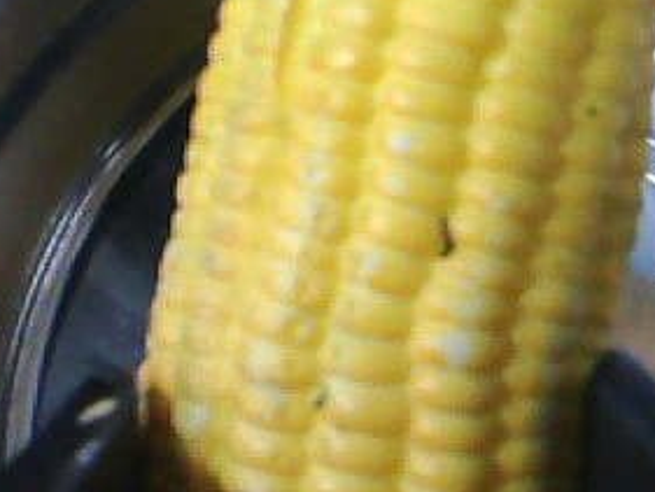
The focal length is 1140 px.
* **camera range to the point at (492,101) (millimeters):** 102
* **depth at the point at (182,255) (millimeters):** 114
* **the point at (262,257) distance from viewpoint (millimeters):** 106
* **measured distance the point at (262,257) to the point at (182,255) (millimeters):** 11
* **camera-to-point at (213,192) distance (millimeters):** 111
